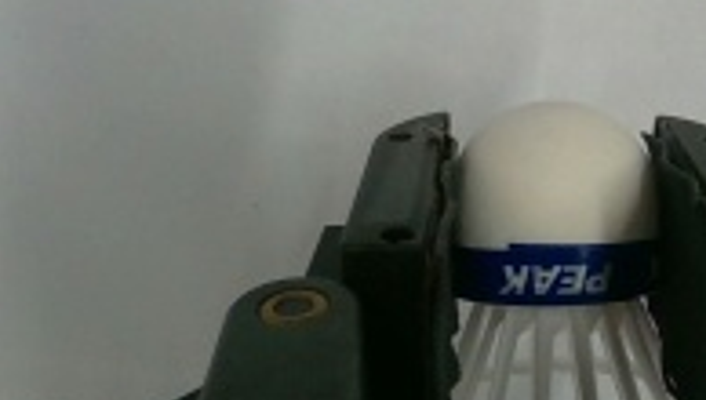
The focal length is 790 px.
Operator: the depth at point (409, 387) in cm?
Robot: 7.4 centimeters.
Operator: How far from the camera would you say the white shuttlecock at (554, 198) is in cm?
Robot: 7.6 centimeters.
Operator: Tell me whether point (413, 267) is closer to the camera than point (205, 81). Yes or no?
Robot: Yes.
